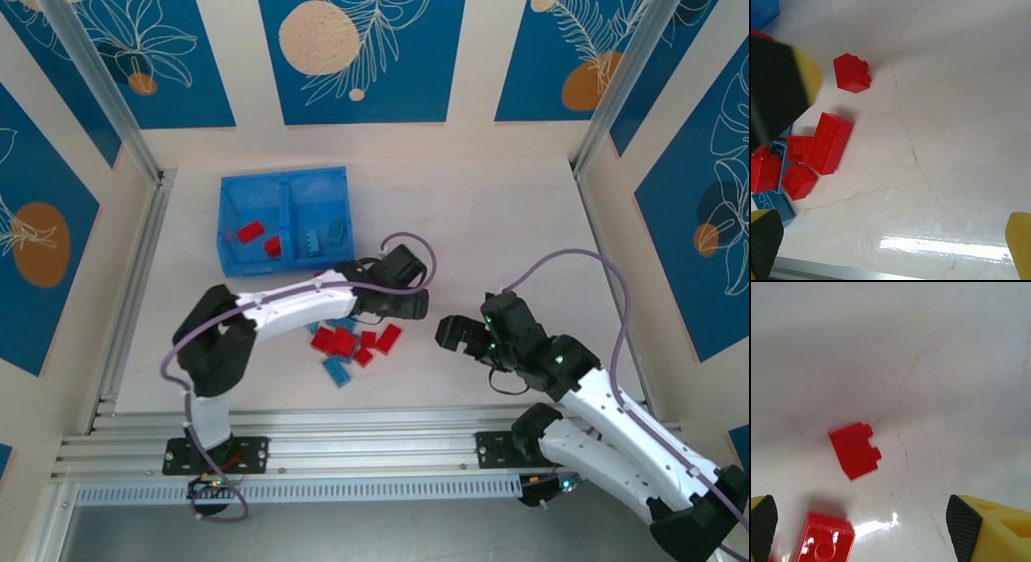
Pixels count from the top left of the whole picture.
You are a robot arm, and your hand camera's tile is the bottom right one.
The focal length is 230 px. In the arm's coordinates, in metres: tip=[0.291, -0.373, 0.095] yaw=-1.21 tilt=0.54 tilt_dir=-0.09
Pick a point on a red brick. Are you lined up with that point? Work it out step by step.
Red brick: pixel (824, 540)
Spot straight below the gripper: (834, 473)
Offset right in the picture ≈ -0.009 m
Offset up in the picture ≈ -0.038 m
Picture right, in the arm's axes = (cos(yaw), sin(yaw)) = (cos(-1.21), sin(-1.21)) = (0.353, -0.936)
Picture up, in the arm's axes = (-sin(yaw), cos(yaw)) = (0.936, 0.353)
Move = offset right × picture right + offset up × picture up = -0.009 × (0.353, -0.936) + (-0.038) × (0.936, 0.353) = (-0.039, -0.005) m
New position = tip + move = (0.291, -0.373) + (-0.039, -0.005) = (0.252, -0.378) m
Distance to move = √((-0.039)² + (-0.005)²) = 0.039 m
Lined up (within 0.02 m)? 0.039 ≥ 0.02, so no
